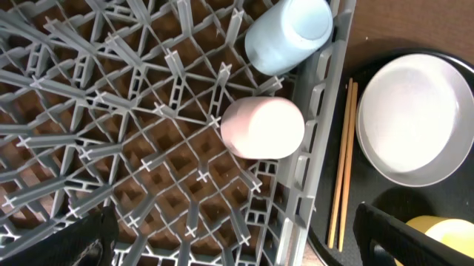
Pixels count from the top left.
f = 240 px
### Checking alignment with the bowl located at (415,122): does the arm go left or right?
right

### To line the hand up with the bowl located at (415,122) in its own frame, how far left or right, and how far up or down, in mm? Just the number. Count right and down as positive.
[267, 69]

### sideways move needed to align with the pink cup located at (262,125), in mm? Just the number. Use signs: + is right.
23

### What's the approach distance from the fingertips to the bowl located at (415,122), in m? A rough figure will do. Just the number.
0.26

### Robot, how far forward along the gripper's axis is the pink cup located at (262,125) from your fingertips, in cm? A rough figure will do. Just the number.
13

